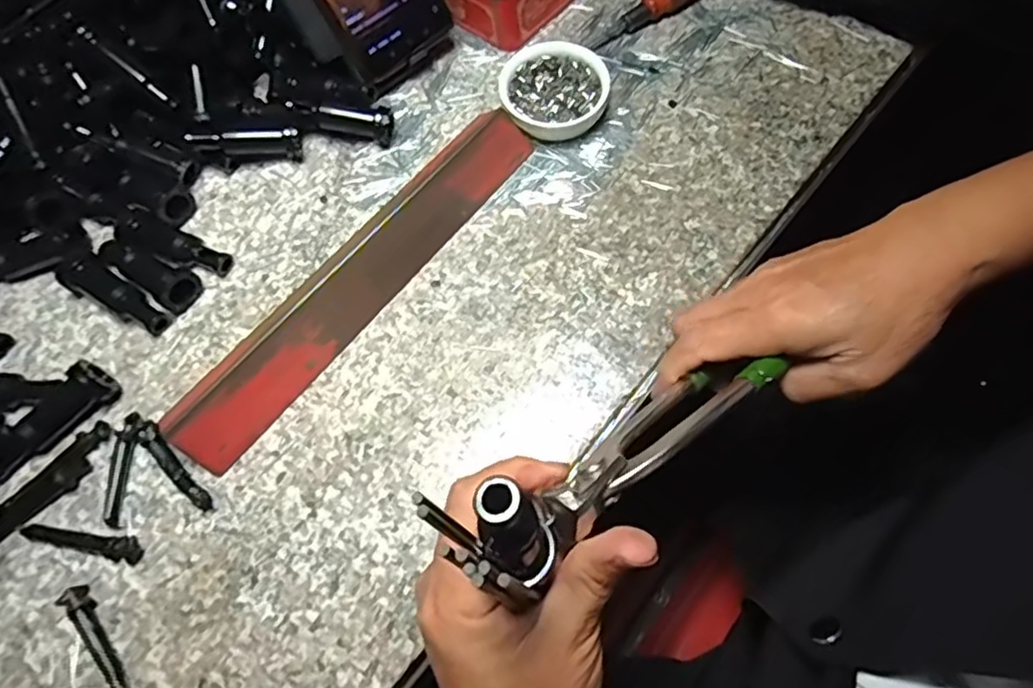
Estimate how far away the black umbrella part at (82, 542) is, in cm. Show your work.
Edge pixels: (20, 533), (144, 552)
True size ~ 6.1 cm
Size in pixels = sqrt((144 - 20)**2 + (552 - 533)**2) = 125 px
Focal length ~ 650 px
Depth = focal length * true size / size in pixels = 650 * 6.1 / 125 = 31.7 cm
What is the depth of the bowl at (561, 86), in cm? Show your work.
Edge pixels: (497, 91), (610, 91)
True size ~ 7.6 cm
Size in pixels = 610 - 497 = 113 px
Depth = focal length * true size / size in pixels = 650 * 7.6 / 113 = 43.7 cm
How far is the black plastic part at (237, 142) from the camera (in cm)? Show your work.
Edge pixels: (187, 144), (302, 146)
True size ~ 7.3 cm
Size in pixels = sqrt((302 - 187)**2 + (146 - 144)**2) = 115 px
Depth = focal length * true size / size in pixels = 650 * 7.3 / 115 = 41.3 cm
